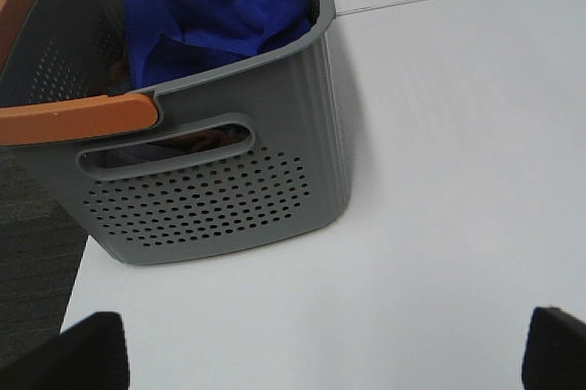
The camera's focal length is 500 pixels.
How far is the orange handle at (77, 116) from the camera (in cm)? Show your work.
Actual size ≈ 2.5 cm
Edges: (75, 99), (80, 139)
Apparent size = sqrt((80 - 75)^2 + (139 - 99)^2) = 40 px
Distance from the camera = focal length * actual size / apparent size = 500 * 2.5 / 40 = 31.2 cm
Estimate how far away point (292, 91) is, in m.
0.332
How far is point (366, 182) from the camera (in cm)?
49.3
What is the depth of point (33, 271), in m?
1.434
